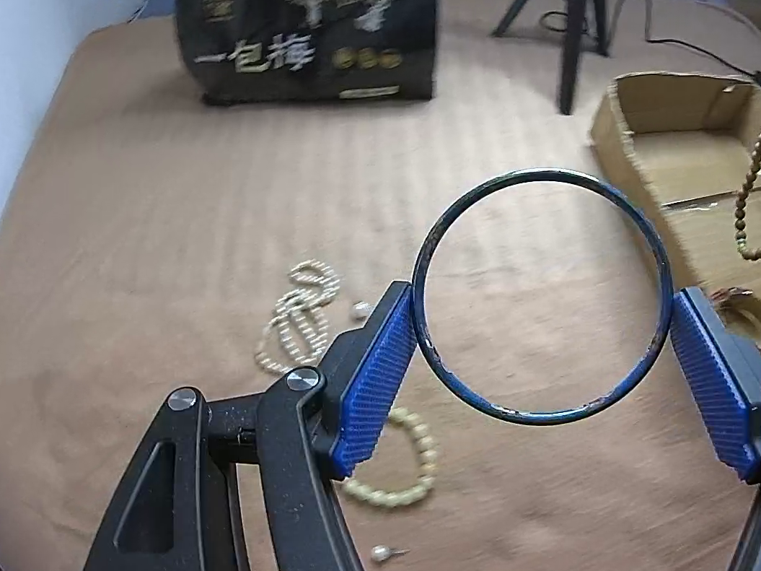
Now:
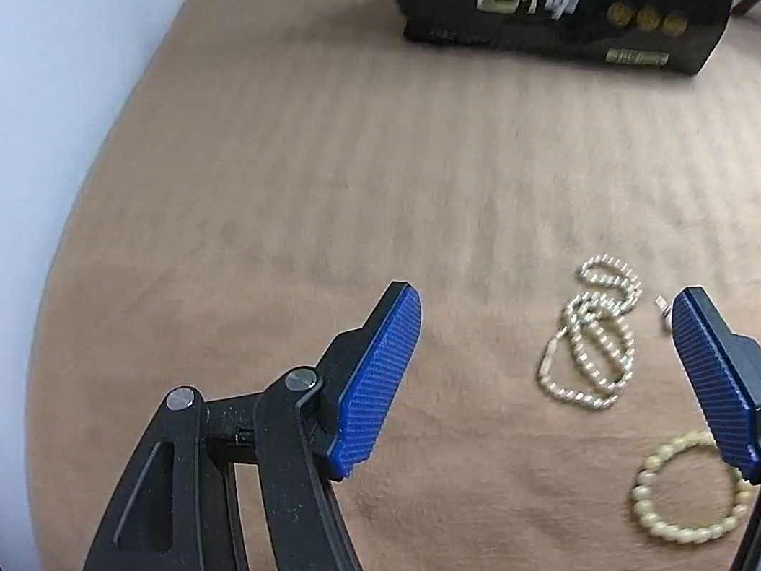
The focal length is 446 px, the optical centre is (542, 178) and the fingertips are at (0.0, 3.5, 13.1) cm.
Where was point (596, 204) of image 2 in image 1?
[312, 220]
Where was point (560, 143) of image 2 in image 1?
[294, 173]
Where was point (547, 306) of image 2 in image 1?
[265, 301]
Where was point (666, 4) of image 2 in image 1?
[380, 42]
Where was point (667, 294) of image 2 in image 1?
[362, 288]
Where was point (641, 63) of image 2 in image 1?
[374, 95]
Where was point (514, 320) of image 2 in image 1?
[242, 313]
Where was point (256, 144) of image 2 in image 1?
[101, 194]
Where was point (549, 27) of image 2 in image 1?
[294, 78]
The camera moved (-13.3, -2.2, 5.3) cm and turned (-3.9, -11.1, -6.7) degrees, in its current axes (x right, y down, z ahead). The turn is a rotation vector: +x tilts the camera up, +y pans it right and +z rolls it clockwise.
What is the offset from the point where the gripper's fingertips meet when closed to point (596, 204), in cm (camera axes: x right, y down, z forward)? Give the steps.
Match in image 1: (312, 220)
Lens distortion: too large to triangulate
Depth by eye ≈ 24.9 cm
Right of the camera = (x − centre x) × depth / focal length = (596 − 542) × 24.9 / 446 = 3.0 cm
Down from the camera = (y − centre y) × depth / focal length = (204 − 178) × 24.9 / 446 = 1.5 cm
From the fingertips = (right, down, depth) − fingertips = (3.0, 1.5, 24.9) − (0.0, 3.5, 13.1) = (3.0, -2.0, 11.8) cm
Between the fingers? no
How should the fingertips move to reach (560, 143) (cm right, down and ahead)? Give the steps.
Match in image 1: (294, 173)
Lens distortion: too large to triangulate
Depth by eye ≈ 27.2 cm
Right of the camera = (x − centre x) × depth / focal length = (560 − 542) × 27.2 / 446 = 1.1 cm
Down from the camera = (y − centre y) × depth / focal length = (143 − 178) × 27.2 / 446 = -2.1 cm
From the fingertips = (right, down, depth) − fingertips = (1.1, -2.1, 27.2) − (0.0, 3.5, 13.1) = (1.1, -5.6, 14.1) cm
Between the fingers? no
